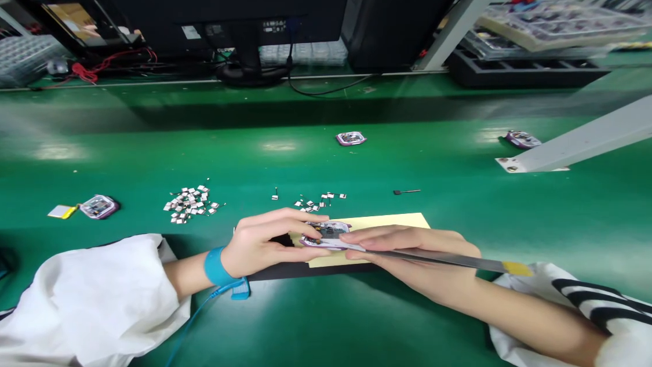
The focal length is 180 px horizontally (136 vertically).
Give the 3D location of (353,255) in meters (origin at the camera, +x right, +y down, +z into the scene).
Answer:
(0.021, 0.079, 0.151)

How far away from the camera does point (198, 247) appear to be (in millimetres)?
197

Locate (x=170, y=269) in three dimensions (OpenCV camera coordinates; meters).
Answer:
(-0.155, 0.114, 0.144)

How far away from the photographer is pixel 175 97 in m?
0.52

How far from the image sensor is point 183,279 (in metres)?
0.14

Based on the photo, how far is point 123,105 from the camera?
0.47 m

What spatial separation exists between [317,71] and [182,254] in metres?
0.69

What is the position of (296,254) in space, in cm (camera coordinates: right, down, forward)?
(-2.7, 8.5, 15.6)

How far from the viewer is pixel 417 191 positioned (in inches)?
12.48

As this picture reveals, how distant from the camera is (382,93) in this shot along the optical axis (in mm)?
524

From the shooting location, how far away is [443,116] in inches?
32.87

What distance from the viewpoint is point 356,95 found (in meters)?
0.49

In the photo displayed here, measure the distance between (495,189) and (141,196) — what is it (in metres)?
0.56

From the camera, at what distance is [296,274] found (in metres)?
0.20
